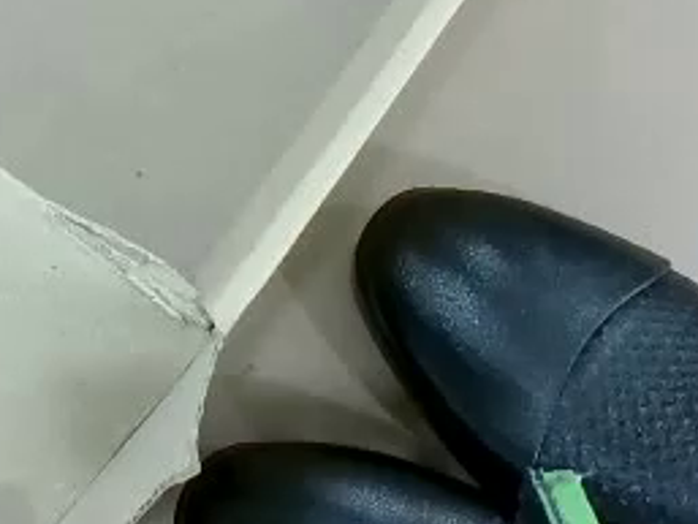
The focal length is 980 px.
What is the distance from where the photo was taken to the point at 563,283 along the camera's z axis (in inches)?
10.18

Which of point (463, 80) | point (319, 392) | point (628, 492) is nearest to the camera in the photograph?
point (628, 492)

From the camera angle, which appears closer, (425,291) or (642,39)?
(425,291)

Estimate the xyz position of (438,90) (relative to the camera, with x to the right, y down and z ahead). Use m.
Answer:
(0.028, -0.052, 0.300)

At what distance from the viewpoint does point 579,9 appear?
12.49 inches

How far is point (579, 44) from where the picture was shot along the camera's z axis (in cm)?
31.6

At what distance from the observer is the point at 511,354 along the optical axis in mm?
251

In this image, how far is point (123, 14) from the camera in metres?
0.276

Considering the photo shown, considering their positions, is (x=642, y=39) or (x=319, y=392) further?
(x=642, y=39)

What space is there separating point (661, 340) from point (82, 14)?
0.614 ft

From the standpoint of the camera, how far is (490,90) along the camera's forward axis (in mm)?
304

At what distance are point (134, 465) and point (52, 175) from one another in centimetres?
13.2

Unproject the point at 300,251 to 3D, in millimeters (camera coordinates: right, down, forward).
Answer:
(-14, -3, 282)

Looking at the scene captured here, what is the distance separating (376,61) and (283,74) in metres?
0.118

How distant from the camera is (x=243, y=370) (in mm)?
275

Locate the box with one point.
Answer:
(300, 147)

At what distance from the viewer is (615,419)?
24.8 centimetres
